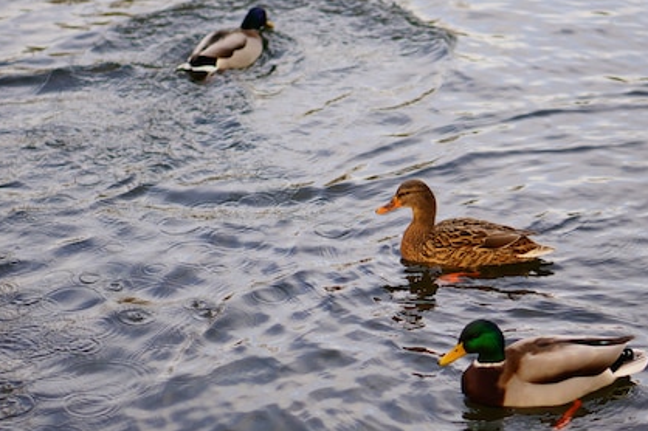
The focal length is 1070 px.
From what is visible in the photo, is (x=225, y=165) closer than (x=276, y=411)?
No

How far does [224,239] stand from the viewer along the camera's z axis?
28.7 ft

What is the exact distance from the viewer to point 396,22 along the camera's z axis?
42.6 ft

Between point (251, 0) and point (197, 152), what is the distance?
4.34 m

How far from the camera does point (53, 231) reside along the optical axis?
8.97m

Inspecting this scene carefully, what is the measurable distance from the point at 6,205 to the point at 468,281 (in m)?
4.06

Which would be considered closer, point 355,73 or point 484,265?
point 484,265

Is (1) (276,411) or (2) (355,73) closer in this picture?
(1) (276,411)

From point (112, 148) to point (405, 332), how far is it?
4043 millimetres

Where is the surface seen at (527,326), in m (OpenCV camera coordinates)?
(1.44, 0.78, 7.49)

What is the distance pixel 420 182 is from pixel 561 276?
1416 millimetres

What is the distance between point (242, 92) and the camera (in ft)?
37.9

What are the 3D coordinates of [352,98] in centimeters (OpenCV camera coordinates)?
(30, -122, 1118)

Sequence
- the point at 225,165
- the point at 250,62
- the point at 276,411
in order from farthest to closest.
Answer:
the point at 250,62 > the point at 225,165 > the point at 276,411

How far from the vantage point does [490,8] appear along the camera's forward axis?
13.4 m

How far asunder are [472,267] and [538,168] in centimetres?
177

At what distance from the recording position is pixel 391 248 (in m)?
8.90

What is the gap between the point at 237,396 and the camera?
6.87m

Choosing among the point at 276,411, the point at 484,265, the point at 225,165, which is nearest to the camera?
the point at 276,411

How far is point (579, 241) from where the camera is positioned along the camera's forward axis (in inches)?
337

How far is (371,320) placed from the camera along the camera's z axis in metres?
7.70

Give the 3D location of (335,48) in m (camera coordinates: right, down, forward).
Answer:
(0.13, -1.92, 12.33)

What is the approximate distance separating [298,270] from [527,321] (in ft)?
5.94
